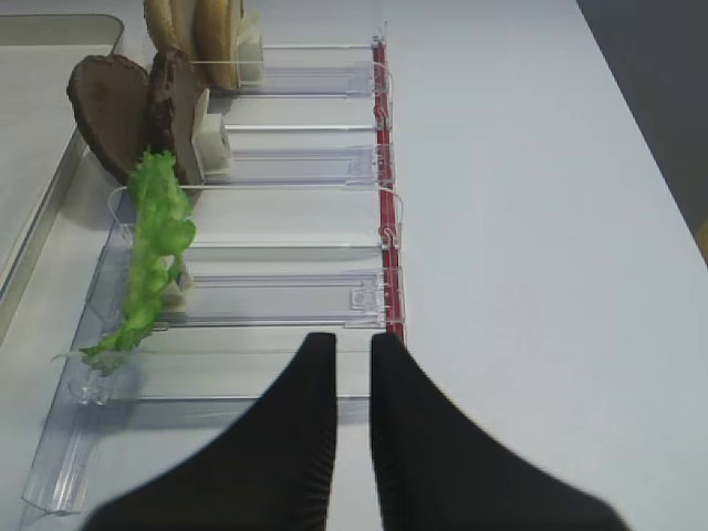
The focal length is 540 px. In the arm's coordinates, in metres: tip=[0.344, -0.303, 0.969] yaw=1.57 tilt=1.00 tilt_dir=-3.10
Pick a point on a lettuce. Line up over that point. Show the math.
Lettuce: pixel (163, 235)
Where the gripper would land: (371, 508)
Offset right in the picture ~ -0.092 m
Offset up in the picture ~ 0.099 m
Picture right, in the arm's axes = (cos(yaw), sin(yaw)) = (cos(1.57), sin(1.57)) = (0.001, 1.000)
Picture up, in the arm's axes = (-sin(yaw), cos(yaw)) = (-1.000, 0.001)
Move = offset right * picture right + offset up * picture up = -0.092 * (0.001, 1.000) + 0.099 * (-1.000, 0.001) = (-0.099, -0.092) m
Goal = tip + move = (0.344, -0.303) + (-0.099, -0.092) = (0.245, -0.395) m
Distance to move = sqrt((-0.099)**2 + (-0.092)**2) = 0.135 m
Lined up to begin with (within 0.02 m)? 0.135 >= 0.02, so no
